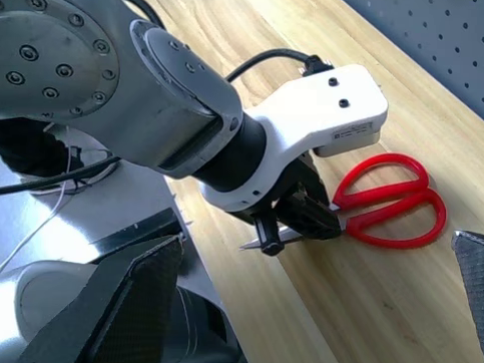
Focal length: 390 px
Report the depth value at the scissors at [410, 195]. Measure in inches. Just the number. 13.5
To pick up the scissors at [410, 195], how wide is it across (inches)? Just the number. 3.4
